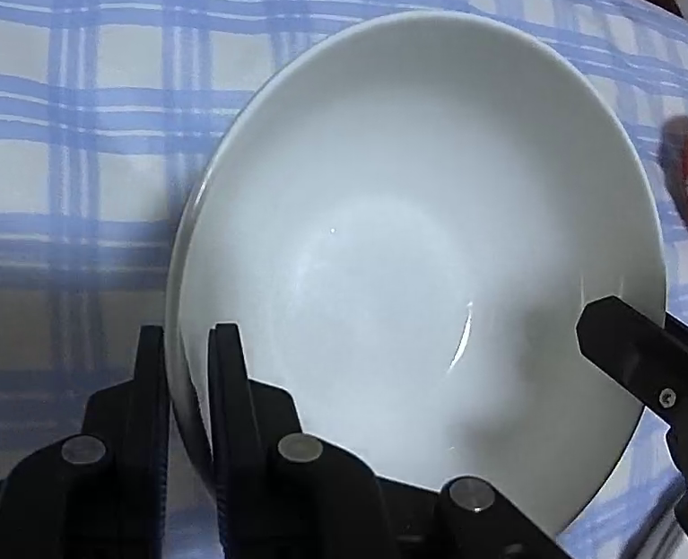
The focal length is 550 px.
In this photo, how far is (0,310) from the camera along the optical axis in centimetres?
16.6

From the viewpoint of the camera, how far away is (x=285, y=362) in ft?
0.512

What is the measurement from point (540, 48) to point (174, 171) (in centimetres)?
14.9

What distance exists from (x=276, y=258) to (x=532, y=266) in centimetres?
8.4

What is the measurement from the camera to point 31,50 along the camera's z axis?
0.185 m

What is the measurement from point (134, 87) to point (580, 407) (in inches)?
8.14

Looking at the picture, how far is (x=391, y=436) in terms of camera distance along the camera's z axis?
0.169m

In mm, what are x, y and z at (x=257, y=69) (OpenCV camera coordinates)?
(-36, -93, 232)

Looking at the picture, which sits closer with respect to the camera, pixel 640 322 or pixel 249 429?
pixel 249 429

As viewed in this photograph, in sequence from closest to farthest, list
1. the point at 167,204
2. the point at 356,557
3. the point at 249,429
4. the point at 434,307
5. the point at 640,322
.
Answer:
the point at 356,557
the point at 249,429
the point at 640,322
the point at 434,307
the point at 167,204

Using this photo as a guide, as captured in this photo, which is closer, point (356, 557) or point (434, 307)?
point (356, 557)

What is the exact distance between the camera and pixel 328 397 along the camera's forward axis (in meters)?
0.162

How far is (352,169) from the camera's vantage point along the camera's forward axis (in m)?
0.151

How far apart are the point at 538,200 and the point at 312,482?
0.122 metres

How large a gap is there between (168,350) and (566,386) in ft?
0.413

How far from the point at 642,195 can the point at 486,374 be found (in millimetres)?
74

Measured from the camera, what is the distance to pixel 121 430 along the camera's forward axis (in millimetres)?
85

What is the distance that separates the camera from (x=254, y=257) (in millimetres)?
142

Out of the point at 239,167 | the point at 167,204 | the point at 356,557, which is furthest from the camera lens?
the point at 167,204

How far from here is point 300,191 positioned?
14.5cm

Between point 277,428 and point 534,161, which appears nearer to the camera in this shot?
point 277,428

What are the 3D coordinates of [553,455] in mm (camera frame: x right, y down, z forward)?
(67, 54, 157)

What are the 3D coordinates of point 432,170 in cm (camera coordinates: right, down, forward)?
(2.7, -3.1, 16.2)
